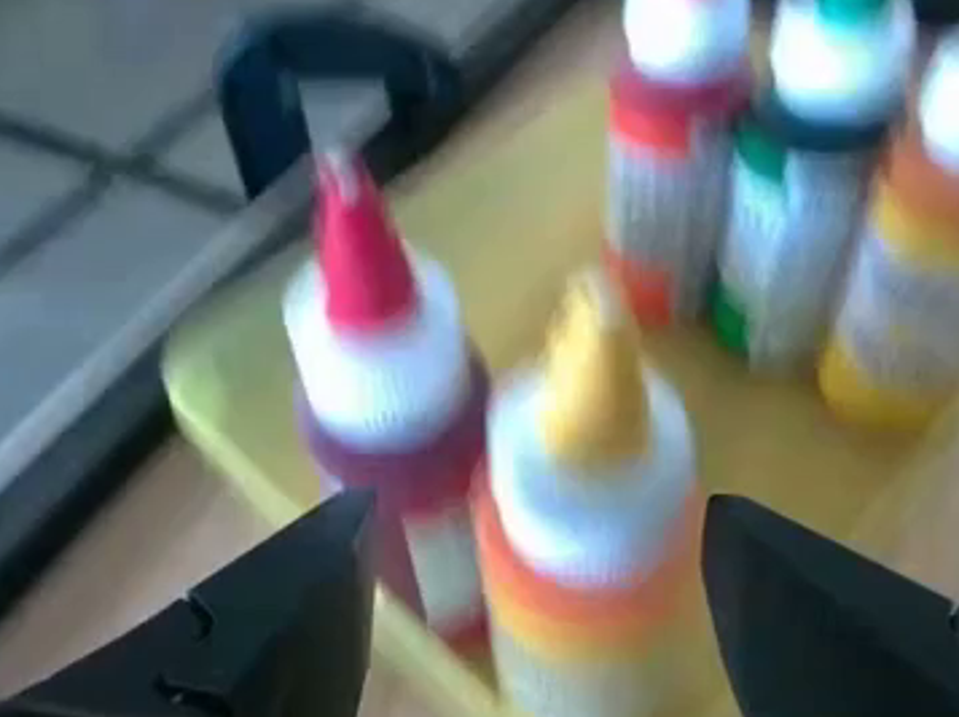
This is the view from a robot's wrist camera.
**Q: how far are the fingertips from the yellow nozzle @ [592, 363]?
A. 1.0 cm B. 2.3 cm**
B.

